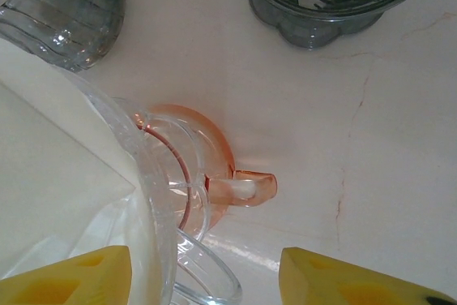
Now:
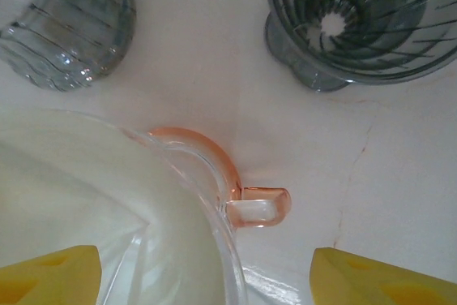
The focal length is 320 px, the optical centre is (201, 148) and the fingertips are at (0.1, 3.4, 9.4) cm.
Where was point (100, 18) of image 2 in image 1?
out of view
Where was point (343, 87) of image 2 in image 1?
[334, 39]
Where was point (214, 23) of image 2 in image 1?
out of view
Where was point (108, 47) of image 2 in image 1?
[100, 28]
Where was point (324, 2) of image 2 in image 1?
out of view
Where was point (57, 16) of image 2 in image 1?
out of view
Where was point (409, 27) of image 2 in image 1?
out of view
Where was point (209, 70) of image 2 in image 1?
[199, 42]
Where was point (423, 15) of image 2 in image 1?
out of view
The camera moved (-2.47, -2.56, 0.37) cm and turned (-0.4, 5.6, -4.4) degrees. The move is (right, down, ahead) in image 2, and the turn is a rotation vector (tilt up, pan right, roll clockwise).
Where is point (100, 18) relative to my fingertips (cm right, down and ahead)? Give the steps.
In image 1: out of view, so can't triangulate
Depth by eye ~ 19.9 cm
Right of the camera = (x - centre x) * depth / focal length = (100 - 201) * 19.9 / 320 = -6.3 cm
Down from the camera = (y - centre y) * depth / focal length = (18 - 148) * 19.9 / 320 = -8.1 cm
From the fingertips = (right, down, depth) - fingertips = (-6.3, -8.1, 19.9) - (0.1, 3.4, 9.4) = (-6.4, -11.5, 10.5) cm
Between the fingers? no
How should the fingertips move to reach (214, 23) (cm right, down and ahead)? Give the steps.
In image 1: out of view, so can't triangulate
Depth by eye ~ 23.7 cm
Right of the camera = (x - centre x) * depth / focal length = (214 - 201) * 23.7 / 320 = 1.0 cm
Down from the camera = (y - centre y) * depth / focal length = (23 - 148) * 23.7 / 320 = -9.3 cm
From the fingertips = (right, down, depth) - fingertips = (1.0, -9.3, 23.7) - (0.1, 3.4, 9.4) = (0.9, -12.7, 14.3) cm
Between the fingers? no
